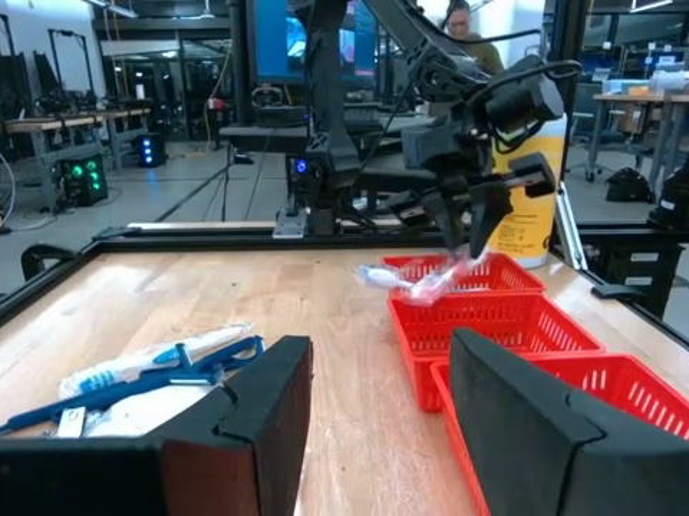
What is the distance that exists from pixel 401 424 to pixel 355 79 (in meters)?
1.219

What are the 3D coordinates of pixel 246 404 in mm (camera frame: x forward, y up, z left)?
(67, -21, 14)

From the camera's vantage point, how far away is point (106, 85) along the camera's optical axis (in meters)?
4.548

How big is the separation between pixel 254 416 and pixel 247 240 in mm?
693

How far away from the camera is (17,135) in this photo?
12.615ft

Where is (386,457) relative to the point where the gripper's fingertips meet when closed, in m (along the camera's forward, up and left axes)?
(0.215, -0.120, -0.022)

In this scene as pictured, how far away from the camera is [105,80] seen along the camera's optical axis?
4.546 metres

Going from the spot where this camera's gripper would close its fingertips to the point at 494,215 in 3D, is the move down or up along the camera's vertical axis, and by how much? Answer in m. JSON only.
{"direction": "up", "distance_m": 0.065}

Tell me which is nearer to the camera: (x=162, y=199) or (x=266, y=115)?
(x=266, y=115)

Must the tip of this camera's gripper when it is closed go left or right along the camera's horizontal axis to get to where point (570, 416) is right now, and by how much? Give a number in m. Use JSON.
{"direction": "right", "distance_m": 0.024}

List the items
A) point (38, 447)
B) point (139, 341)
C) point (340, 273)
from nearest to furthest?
point (38, 447)
point (139, 341)
point (340, 273)

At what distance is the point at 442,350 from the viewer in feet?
1.481

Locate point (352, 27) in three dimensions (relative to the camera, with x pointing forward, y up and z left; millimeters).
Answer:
(1339, 662, -22)

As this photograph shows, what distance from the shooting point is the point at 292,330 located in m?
0.496

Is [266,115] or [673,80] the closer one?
[266,115]

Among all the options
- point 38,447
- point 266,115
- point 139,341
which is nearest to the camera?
point 38,447

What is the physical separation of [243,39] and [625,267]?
100.3 cm

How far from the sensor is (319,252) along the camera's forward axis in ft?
2.365

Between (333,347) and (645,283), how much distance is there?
53.7 cm

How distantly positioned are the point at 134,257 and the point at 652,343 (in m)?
0.687

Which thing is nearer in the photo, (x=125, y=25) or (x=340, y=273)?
(x=340, y=273)

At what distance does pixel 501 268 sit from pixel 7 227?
13.237ft

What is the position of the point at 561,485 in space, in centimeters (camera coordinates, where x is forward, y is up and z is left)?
(6.3, -3.1, -2.9)

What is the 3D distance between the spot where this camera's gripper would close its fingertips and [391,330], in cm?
39.2

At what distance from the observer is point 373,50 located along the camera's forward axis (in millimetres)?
1380

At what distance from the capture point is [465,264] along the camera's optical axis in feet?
1.609

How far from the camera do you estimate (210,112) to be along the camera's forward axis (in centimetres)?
479.7
